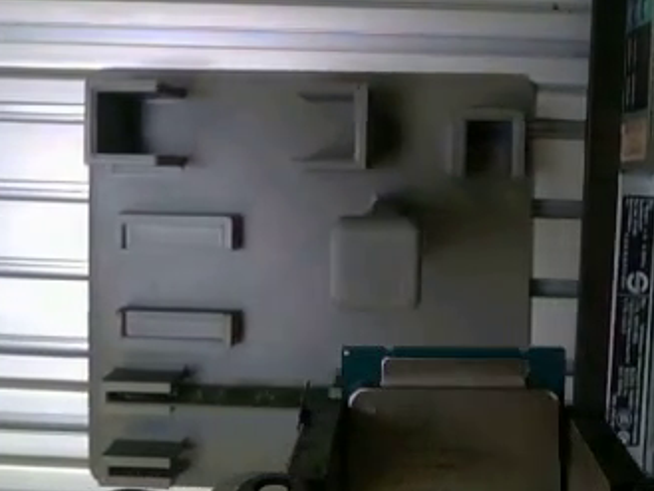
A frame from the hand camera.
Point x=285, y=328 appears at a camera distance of 0.395 meters.
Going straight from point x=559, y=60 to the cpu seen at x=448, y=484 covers 0.268 meters.
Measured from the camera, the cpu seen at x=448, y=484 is 0.159 meters away.
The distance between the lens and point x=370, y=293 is 0.248 meters.
